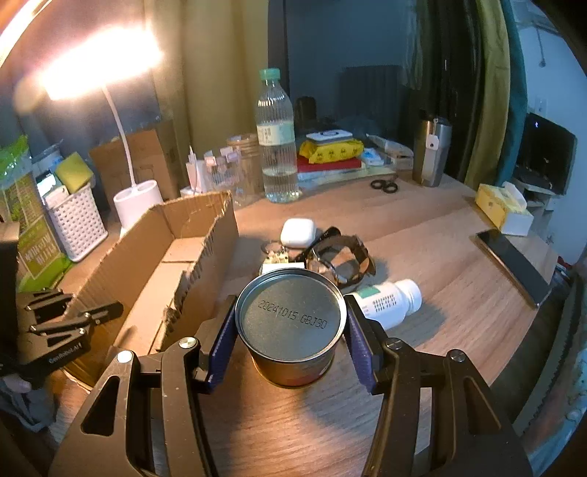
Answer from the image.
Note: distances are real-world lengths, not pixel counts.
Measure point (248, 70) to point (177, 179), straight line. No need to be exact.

11 in.

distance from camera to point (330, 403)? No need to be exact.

6 in.

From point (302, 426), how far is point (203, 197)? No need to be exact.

11 in.

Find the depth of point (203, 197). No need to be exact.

11 in.

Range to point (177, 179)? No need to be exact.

17 in.

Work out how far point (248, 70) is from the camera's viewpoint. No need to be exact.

15 in.

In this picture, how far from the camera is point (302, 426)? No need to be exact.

5 in.

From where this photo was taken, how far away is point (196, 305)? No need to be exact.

7 in.

